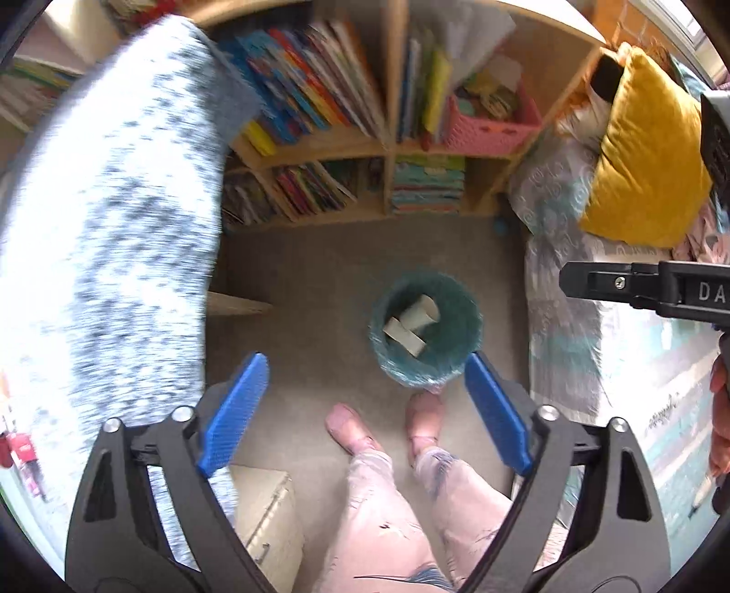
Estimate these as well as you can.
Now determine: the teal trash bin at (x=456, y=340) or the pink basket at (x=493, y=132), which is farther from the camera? the teal trash bin
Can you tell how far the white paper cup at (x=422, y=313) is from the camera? 71.6 centimetres
